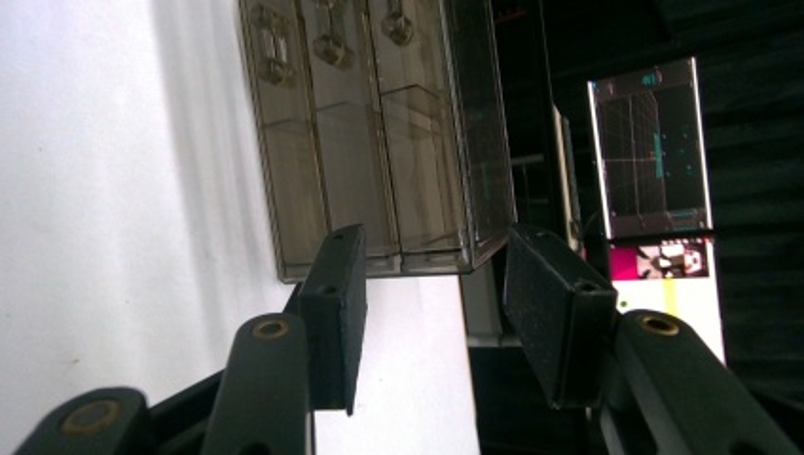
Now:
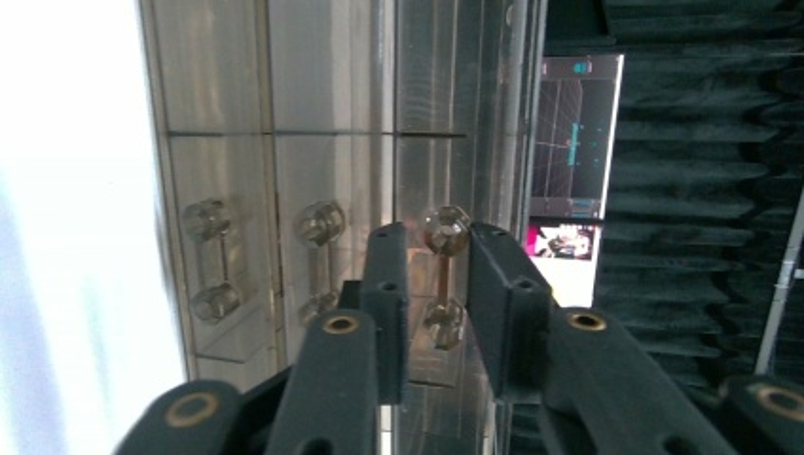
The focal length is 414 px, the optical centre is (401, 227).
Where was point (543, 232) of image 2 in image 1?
[643, 251]
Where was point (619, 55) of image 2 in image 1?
[690, 59]
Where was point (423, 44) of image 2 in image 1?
out of view
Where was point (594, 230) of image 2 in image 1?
[704, 242]
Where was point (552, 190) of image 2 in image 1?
[645, 206]
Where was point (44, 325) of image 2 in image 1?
[175, 45]
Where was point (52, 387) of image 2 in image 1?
[177, 81]
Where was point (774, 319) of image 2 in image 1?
out of view
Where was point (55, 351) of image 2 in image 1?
[179, 63]
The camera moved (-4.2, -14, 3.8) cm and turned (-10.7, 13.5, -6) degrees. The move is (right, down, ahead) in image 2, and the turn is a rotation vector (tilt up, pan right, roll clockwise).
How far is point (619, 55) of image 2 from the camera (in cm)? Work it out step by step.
In image 1: (690, 59)
Lens distortion: small
With the camera's turn undone = (690, 59) rotated by (10.7, -13.5, 6) degrees = (599, 17)
Shift in y = 17 - 55 = -38 px
Pixels from centre = 17 - 227 = -210 px
Depth = (focal length * move down - pixels from centre * move ahead) / shift = (414 * (-14) - (-210) * 3.8) / (-38) = (-5796 - (-798)) / (-38) = -4998 / (-38) = 131.5 cm
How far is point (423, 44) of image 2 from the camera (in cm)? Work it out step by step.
In image 1: out of view, so can't triangulate
Depth by eye ≈ 8.5 cm
